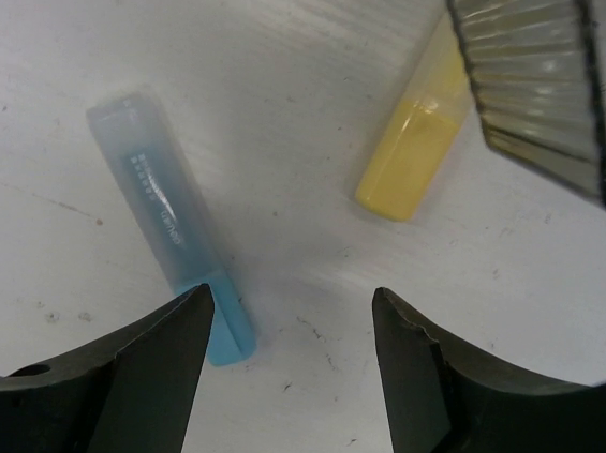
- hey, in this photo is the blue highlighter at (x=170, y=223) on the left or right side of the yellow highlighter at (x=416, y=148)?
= left
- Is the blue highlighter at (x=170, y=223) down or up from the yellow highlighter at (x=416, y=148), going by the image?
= down
